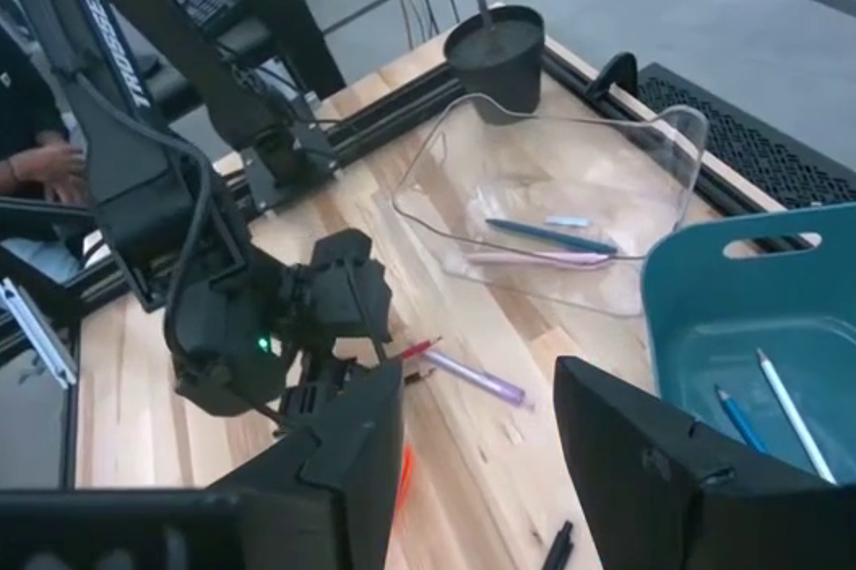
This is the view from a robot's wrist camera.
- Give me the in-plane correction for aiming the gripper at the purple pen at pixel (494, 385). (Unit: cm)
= right: 4.9, down: 19.5
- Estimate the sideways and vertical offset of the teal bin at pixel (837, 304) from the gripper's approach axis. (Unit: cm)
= right: 30.0, down: 9.7
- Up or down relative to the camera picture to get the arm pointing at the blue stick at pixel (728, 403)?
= down
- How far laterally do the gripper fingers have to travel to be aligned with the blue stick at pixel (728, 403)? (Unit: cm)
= right: 21.9
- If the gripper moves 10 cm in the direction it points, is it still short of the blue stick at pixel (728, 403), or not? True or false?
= true
